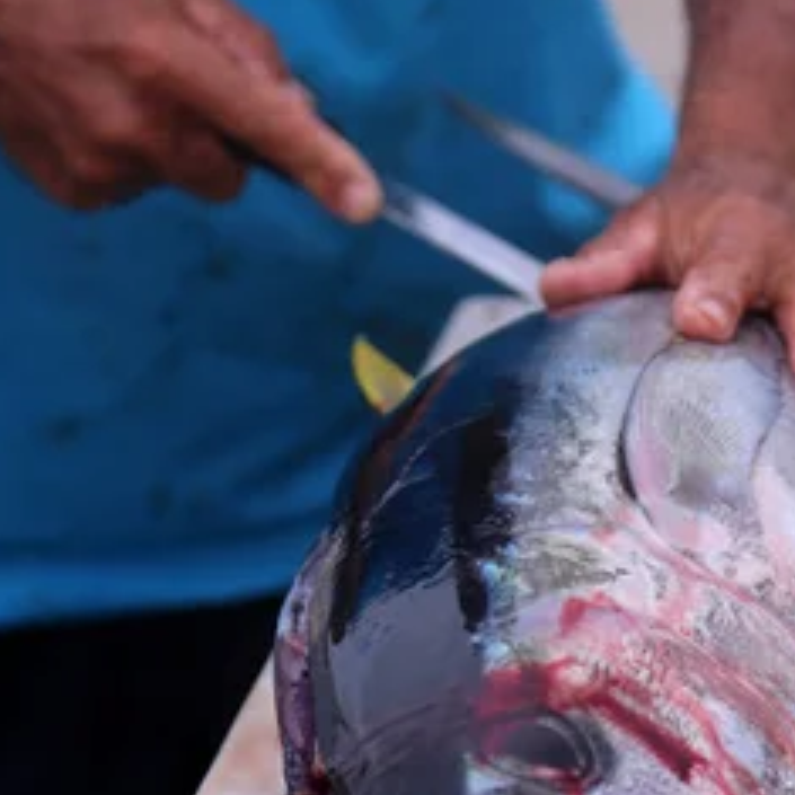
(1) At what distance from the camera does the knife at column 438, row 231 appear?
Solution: 1.46 metres
